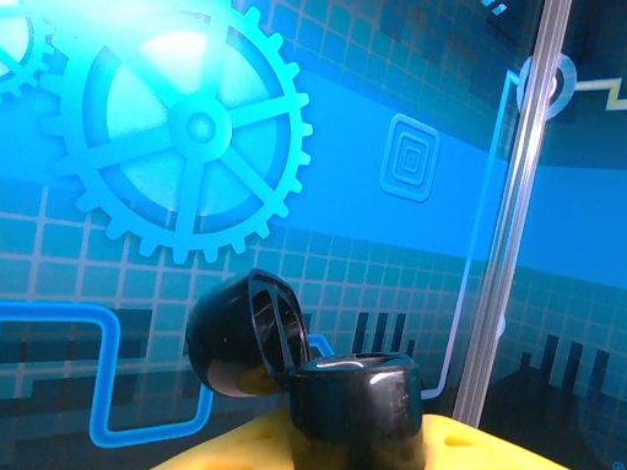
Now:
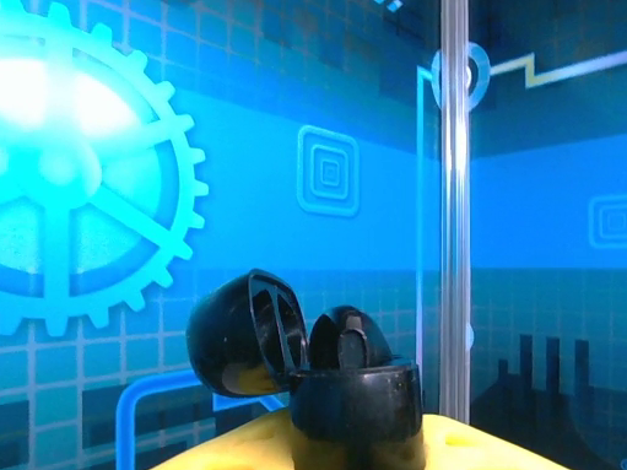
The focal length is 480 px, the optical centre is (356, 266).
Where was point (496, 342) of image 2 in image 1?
[524, 336]
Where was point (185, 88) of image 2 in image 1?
[308, 70]
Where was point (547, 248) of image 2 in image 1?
[591, 263]
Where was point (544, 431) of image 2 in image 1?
[550, 422]
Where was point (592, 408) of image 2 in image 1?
[598, 411]
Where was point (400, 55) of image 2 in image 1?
[494, 57]
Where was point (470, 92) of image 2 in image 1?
[552, 102]
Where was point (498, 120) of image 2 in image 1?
[572, 135]
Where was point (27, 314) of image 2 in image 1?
[162, 242]
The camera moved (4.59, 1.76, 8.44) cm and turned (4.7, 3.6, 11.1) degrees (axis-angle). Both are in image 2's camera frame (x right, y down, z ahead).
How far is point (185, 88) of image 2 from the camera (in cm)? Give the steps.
Same point in image 1: (308, 70)
Lens distortion: small
With the camera's turn undone = (308, 70) rotated by (-4.7, -3.6, -11.1) degrees = (247, 128)
Parallax in x = 247 - 185 = 62 px
Pixels from centre = 247 - 356 = -109 px
Depth = (focal length · move right - pixels from centre · move ahead) / parallax = (480 · 4.59 - (-109) · 8.44) / 62 = (2203.2 - (-919.96)) / 62 = 3123.16 / 62 = 50.4 cm
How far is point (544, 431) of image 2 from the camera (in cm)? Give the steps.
Same point in image 1: (550, 422)
Lens distortion: small
With the camera's turn undone = (550, 422) rotated by (-4.7, -3.6, -11.1) degrees = (551, 424)
Parallax in x = 551 - 544 = 7 px, too small to triangulate
Estimated depth ≈ 74.5 cm
